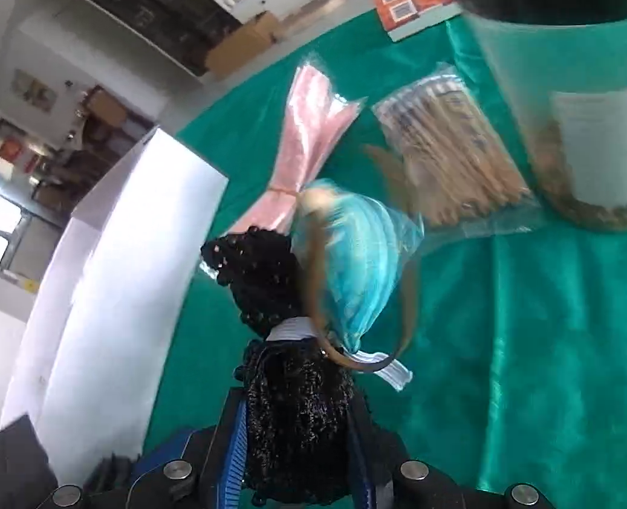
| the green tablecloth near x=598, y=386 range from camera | 9.8 cm |
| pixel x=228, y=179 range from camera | 36.9 cm |
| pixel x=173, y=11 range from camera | 254.9 cm |
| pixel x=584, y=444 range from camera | 9.1 cm |
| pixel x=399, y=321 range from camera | 16.9 cm |
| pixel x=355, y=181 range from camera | 23.7 cm |
